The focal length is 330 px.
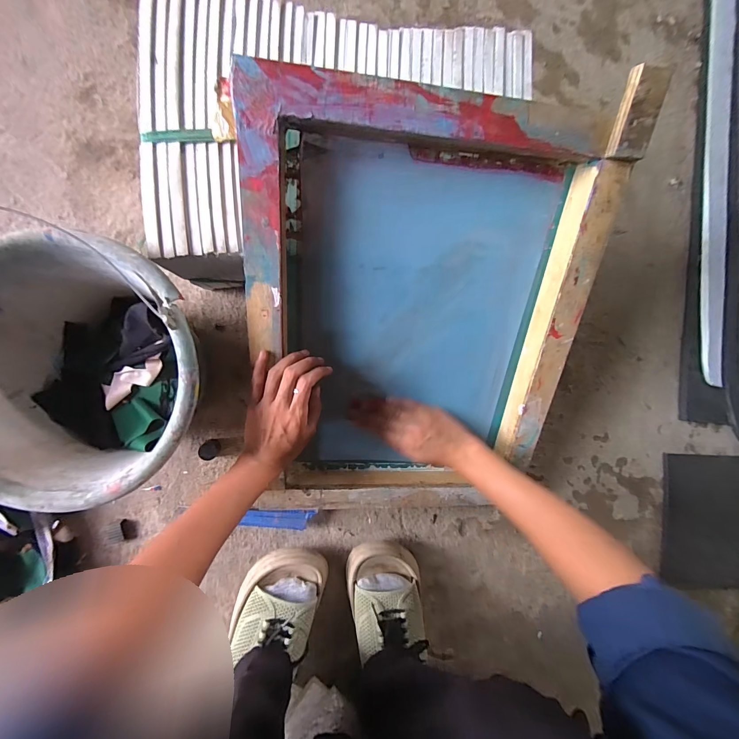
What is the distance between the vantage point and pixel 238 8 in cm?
34.4

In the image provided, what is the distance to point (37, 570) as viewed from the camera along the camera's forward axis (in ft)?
1.343

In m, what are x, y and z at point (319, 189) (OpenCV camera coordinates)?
(-0.050, -0.180, 0.332)

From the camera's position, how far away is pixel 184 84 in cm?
33.7

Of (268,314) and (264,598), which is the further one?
(264,598)

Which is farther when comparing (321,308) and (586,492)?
(586,492)

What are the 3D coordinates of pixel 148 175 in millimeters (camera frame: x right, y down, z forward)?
(-219, -192, 330)

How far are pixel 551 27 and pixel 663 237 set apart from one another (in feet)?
1.283

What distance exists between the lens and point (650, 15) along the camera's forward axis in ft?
1.870

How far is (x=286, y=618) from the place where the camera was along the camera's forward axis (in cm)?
41.1

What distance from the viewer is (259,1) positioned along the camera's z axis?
35.0 cm

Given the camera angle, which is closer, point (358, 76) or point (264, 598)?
point (358, 76)

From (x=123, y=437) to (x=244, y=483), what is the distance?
16.4cm

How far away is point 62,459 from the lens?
349mm

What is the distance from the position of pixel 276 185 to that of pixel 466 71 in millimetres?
277

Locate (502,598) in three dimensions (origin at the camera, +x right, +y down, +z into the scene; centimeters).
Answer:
(20.7, 35.9, 52.0)

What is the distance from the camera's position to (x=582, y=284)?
1.188 ft

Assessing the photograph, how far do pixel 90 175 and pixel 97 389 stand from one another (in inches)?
11.76

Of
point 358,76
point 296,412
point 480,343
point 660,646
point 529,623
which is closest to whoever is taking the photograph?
point 660,646

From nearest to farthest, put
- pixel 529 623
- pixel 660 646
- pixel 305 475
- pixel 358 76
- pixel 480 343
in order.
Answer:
pixel 660 646 < pixel 358 76 < pixel 480 343 < pixel 305 475 < pixel 529 623

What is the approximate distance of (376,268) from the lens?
1.220 ft

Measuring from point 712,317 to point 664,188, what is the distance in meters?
0.238

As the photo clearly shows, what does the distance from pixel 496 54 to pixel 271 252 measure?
36.0 cm
